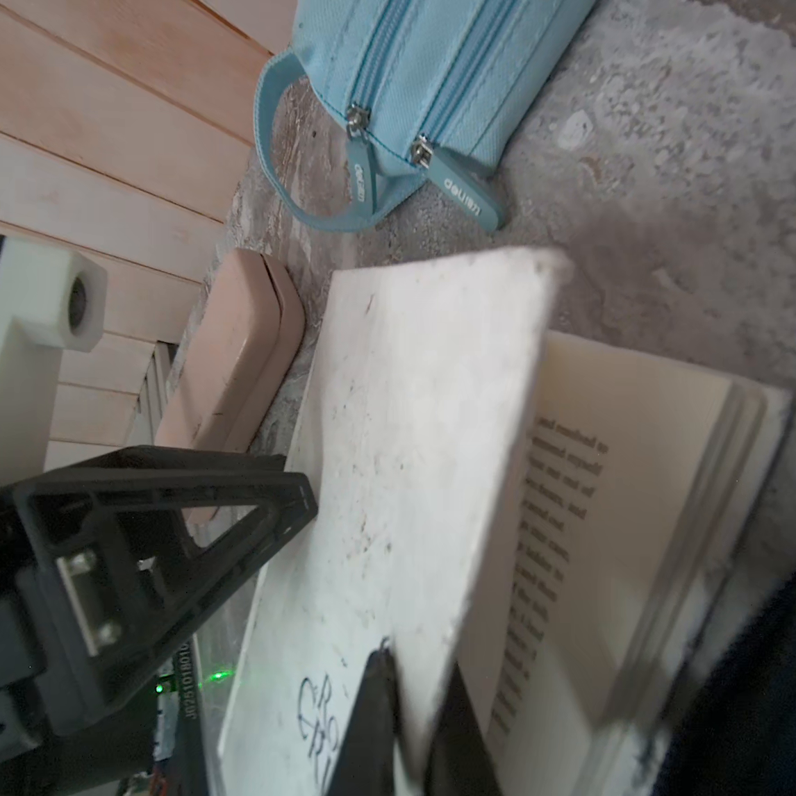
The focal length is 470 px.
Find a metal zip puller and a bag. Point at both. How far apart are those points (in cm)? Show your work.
Metal zip puller: at (462, 186), depth ~ 14.5 cm
Bag: at (430, 76), depth ~ 13.6 cm
Offset across the image ~ 2.8 cm
Depth offset = 14.5 - 13.6 = 0.9 cm
Distance = sqrt(offset across the image**2 + depth offset**2) = sqrt(2.8**2 + 0.9**2) = 2.9 cm
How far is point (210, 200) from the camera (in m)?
0.417
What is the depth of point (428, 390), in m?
0.093
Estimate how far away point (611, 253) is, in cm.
12.0
